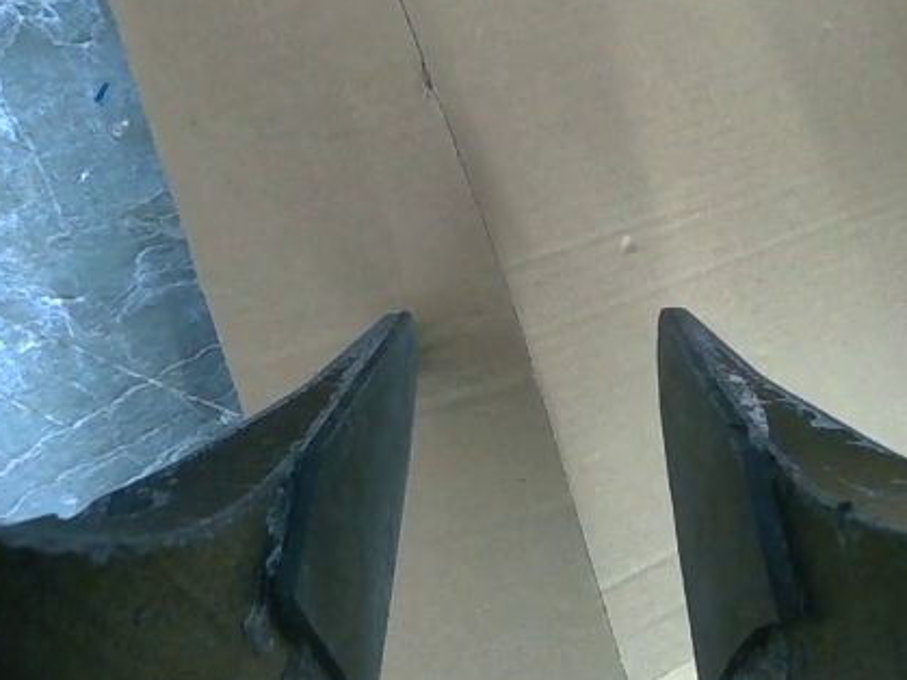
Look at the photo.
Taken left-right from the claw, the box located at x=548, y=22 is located 0.5 cm right.
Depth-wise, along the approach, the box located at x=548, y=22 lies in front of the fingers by 6.9 cm.
